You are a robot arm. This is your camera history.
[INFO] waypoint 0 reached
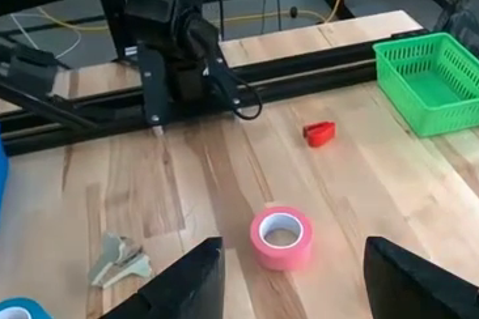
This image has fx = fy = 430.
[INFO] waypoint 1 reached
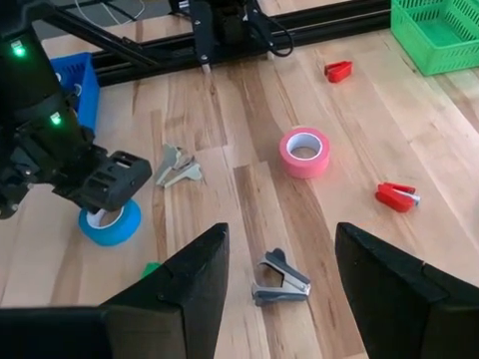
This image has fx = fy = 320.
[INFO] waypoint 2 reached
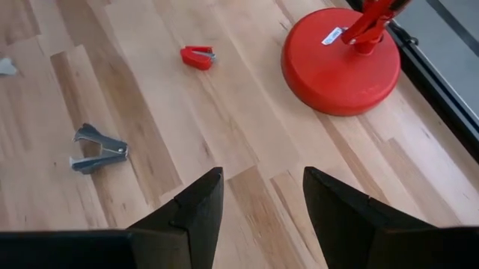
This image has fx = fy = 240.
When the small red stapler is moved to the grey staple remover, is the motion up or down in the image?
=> down
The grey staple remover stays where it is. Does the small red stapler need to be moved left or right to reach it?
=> left
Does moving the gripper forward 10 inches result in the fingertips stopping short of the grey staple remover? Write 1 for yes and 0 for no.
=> 0
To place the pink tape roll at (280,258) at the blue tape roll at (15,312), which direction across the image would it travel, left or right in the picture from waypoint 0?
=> left
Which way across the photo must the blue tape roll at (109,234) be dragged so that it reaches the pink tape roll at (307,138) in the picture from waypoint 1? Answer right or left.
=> right
